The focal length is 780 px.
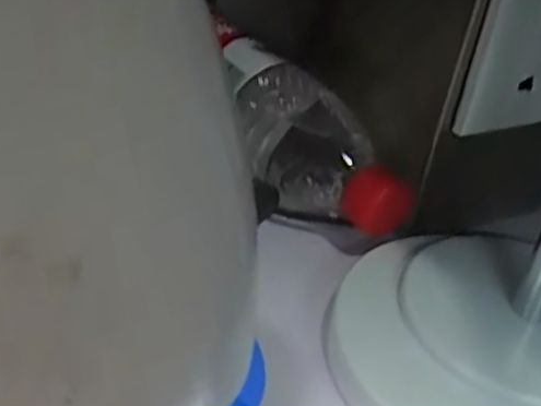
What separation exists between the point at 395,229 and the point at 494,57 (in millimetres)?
95

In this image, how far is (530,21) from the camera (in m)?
0.357

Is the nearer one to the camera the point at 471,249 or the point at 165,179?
the point at 165,179

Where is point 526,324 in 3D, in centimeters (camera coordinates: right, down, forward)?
(10.8, 5.2, 33.6)

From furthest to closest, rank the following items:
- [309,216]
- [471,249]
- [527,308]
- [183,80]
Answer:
[309,216], [471,249], [527,308], [183,80]

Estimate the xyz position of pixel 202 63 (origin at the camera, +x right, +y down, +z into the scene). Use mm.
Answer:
(-10, -21, 118)

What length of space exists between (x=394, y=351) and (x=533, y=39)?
0.524 feet

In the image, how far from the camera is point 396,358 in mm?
319

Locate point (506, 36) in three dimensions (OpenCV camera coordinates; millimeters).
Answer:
(104, -74, 355)

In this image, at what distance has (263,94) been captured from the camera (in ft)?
1.407

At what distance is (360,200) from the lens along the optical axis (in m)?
0.376

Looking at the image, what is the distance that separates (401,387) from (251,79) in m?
0.188

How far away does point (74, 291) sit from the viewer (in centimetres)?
8.3

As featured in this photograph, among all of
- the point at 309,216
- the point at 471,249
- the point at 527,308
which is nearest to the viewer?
the point at 527,308

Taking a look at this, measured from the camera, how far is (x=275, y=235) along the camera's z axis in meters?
0.408

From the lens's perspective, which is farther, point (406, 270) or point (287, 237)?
point (287, 237)

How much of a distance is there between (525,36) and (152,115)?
28.6cm

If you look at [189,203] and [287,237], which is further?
[287,237]

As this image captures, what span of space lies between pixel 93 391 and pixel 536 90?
0.347 metres

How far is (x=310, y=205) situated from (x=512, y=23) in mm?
134

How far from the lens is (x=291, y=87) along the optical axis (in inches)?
17.13

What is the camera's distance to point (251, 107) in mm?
440

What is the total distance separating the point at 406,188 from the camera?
384mm
